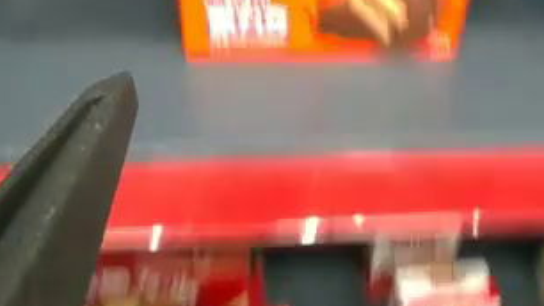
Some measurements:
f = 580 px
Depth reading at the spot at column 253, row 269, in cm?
Approximately 64 centimetres
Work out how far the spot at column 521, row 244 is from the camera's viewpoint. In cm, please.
Approximately 74 centimetres
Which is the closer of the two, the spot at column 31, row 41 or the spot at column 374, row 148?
The spot at column 374, row 148
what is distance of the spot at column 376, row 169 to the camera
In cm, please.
Approximately 32 centimetres
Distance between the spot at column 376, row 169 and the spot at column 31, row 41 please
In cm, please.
Approximately 24 centimetres
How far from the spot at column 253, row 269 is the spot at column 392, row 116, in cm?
Approximately 35 centimetres
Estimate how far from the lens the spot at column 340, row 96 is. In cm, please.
Approximately 35 centimetres
